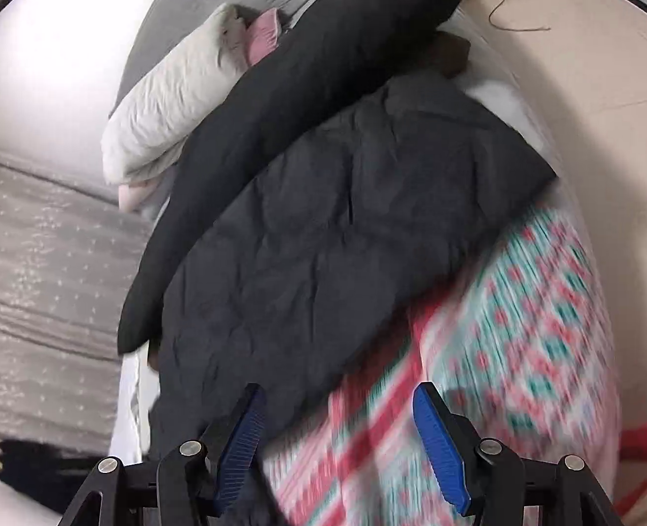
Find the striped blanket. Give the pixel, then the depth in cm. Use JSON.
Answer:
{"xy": [487, 359], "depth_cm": 12.1}

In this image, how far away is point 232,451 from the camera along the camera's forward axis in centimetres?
7.1

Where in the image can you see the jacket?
(340, 240)

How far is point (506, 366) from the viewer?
11.3cm

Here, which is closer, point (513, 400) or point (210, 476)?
point (210, 476)

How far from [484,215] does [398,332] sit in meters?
0.08

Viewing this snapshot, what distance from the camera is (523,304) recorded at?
120mm

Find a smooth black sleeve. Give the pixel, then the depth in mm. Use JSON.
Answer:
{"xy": [291, 88], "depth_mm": 221}

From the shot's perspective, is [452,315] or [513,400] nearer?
[513,400]

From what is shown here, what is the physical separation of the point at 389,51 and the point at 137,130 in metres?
1.16

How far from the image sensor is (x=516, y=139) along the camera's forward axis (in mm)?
137

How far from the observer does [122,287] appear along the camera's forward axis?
2133mm

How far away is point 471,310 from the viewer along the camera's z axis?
13.4 centimetres

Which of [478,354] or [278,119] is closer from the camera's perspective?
[478,354]

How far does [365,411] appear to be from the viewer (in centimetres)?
15.2

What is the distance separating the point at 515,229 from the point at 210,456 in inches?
6.55

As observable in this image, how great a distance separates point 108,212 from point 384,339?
2.83 m

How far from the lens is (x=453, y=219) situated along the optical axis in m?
0.14

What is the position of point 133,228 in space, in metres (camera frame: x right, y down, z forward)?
(-1.681, -0.362, 2.312)

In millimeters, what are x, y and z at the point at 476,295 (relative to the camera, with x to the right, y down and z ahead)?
(76, 14, 136)
